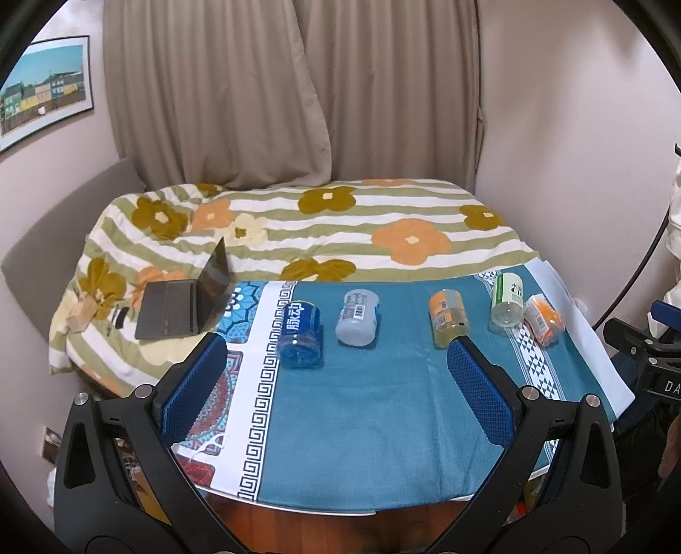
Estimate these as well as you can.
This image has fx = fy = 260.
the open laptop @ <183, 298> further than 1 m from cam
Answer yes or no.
no
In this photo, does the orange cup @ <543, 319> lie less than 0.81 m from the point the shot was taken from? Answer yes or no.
yes
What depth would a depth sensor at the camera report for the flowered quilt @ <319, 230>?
about 1.006 m
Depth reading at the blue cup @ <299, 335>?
about 0.347 m
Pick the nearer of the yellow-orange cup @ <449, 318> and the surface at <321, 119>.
the yellow-orange cup @ <449, 318>
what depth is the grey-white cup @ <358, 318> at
about 0.370 m
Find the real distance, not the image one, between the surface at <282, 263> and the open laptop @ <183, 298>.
about 0.368 m
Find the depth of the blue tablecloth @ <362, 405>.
about 0.318 m
